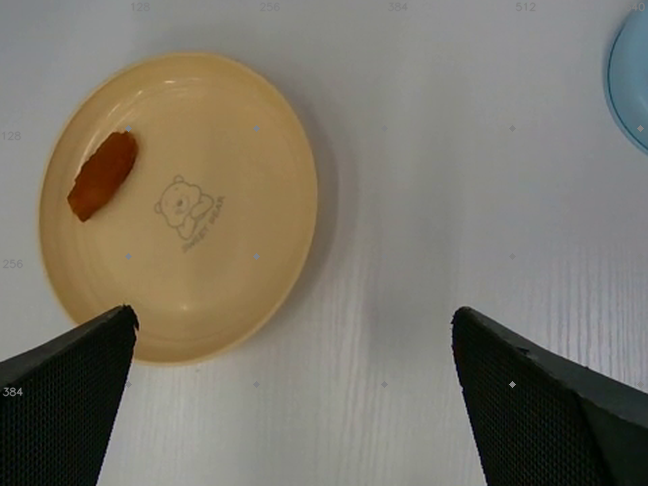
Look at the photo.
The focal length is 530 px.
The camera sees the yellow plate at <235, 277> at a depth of 33.3 cm.
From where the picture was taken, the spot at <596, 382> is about 9.4 cm away.
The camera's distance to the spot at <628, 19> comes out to 29.1 cm.
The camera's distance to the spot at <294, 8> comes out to 34.5 cm.
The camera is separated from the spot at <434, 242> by 30.8 cm.
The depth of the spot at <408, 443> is 30.1 cm.
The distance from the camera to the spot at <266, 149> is 33.2 cm.
